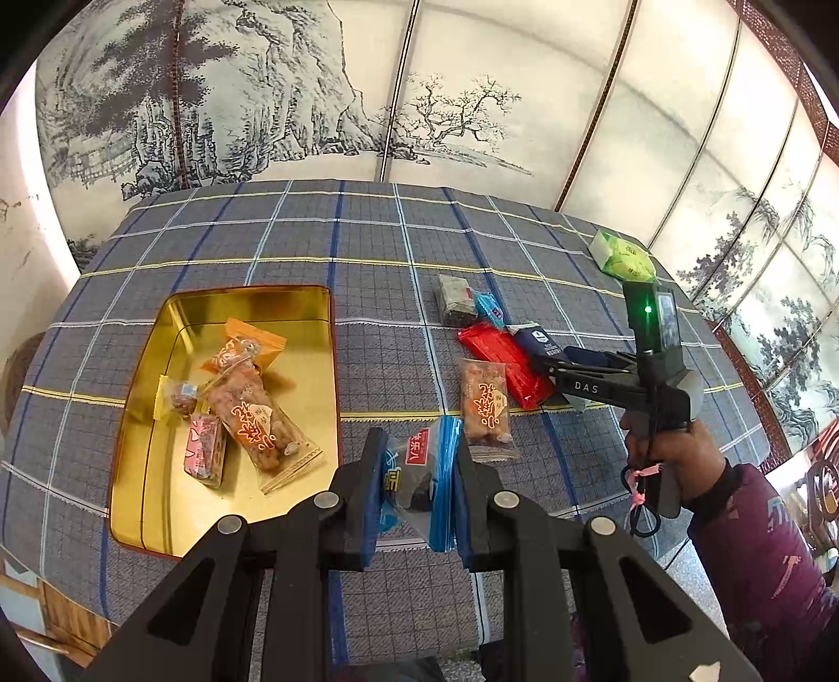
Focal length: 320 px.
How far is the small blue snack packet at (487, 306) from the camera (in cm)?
34.4
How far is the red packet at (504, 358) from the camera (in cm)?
34.2
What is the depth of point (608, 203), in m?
0.778
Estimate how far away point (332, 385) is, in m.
0.284
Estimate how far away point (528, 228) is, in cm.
57.0
